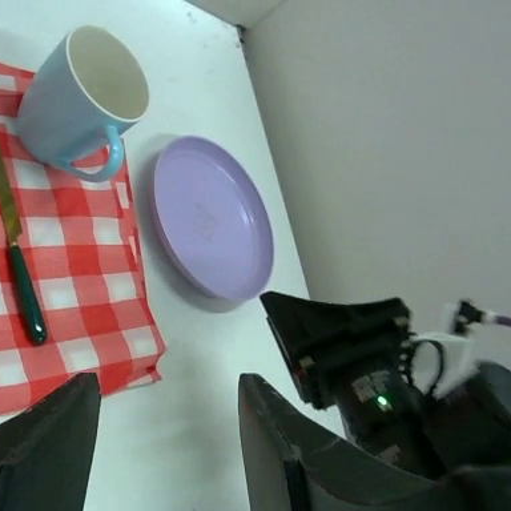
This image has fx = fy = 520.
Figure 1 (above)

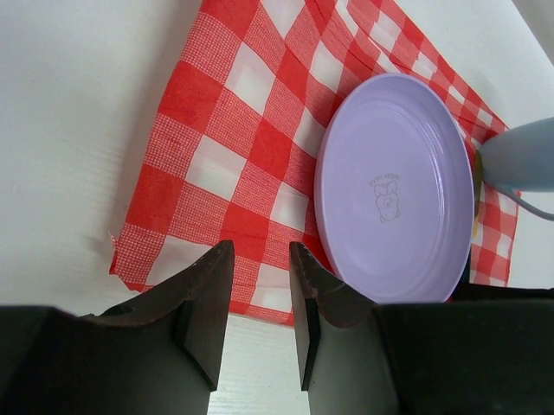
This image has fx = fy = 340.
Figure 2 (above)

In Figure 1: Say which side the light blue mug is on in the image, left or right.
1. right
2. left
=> 2
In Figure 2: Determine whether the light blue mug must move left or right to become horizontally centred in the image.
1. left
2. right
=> 1
